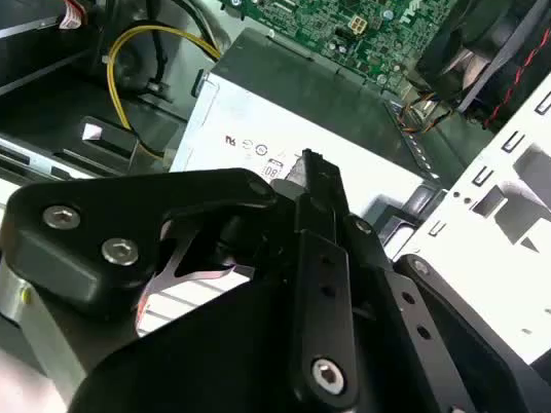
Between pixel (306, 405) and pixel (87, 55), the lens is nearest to pixel (306, 405).
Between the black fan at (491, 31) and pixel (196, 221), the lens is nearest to pixel (196, 221).
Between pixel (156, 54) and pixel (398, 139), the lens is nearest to pixel (398, 139).
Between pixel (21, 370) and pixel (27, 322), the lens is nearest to pixel (27, 322).
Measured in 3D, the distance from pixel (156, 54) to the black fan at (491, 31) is 10 in.
